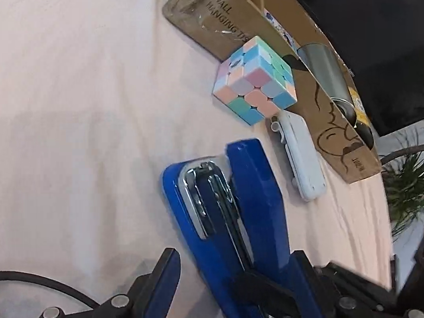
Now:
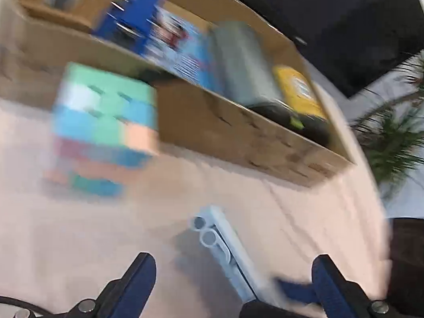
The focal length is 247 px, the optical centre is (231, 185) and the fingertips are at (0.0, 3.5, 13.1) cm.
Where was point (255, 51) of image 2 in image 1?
[336, 68]
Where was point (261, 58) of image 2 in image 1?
[339, 76]
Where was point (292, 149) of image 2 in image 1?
[348, 142]
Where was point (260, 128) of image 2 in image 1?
[335, 118]
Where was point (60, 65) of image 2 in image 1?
[242, 29]
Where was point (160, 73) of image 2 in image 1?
[296, 60]
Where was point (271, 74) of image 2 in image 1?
[344, 88]
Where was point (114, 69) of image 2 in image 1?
[273, 47]
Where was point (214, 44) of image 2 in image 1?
[308, 56]
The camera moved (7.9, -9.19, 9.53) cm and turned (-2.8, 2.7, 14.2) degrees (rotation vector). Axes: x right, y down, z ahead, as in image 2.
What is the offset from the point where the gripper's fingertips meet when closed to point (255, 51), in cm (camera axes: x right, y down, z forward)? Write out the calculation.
In image 1: (336, 68)
Lens distortion: too large to triangulate
Estimated depth: about 27.7 cm
Right of the camera: about 3.1 cm
Down from the camera: about -17.0 cm
From the fingertips = (right, down, depth) - fingertips = (3.1, -17.0, 27.7) - (0.0, 3.5, 13.1) = (3.1, -20.5, 14.6) cm
Would closing now pinch that exact spot? no
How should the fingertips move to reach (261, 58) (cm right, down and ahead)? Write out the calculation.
In image 1: (339, 76)
Lens distortion: too large to triangulate
Estimated depth: about 27.7 cm
Right of the camera: about 3.8 cm
Down from the camera: about -15.9 cm
From the fingertips = (right, down, depth) - fingertips = (3.8, -15.9, 27.7) - (0.0, 3.5, 13.1) = (3.8, -19.4, 14.6) cm
Would closing now pinch that exact spot? no
